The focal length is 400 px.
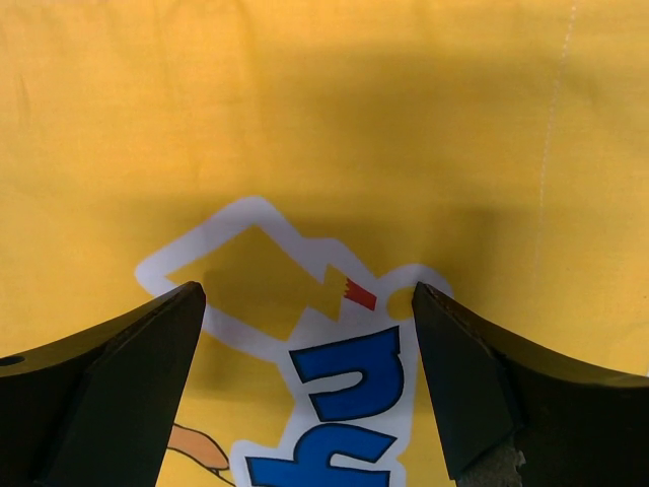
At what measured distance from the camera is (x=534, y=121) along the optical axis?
4.67 inches

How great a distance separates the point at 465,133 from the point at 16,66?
0.472 feet

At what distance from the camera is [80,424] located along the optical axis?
0.248 ft

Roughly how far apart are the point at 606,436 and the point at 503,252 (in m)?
0.089

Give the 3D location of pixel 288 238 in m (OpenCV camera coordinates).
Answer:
(-0.013, -0.004, 0.140)

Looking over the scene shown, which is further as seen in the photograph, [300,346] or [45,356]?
[300,346]

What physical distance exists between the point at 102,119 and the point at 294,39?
6.8 cm

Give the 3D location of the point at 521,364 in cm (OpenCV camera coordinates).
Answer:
(3.8, 2.2, 7.6)

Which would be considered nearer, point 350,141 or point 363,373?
point 350,141

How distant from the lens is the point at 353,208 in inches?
5.28

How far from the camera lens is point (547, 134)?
120 millimetres

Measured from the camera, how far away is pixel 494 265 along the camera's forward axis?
0.453ft

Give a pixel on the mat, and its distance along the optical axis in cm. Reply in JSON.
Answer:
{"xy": [325, 101], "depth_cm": 12.1}

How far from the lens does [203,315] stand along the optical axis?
154mm

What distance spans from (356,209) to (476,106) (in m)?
0.048

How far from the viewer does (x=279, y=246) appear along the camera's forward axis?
0.466 feet

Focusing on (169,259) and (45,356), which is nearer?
(45,356)

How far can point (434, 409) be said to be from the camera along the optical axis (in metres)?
0.125
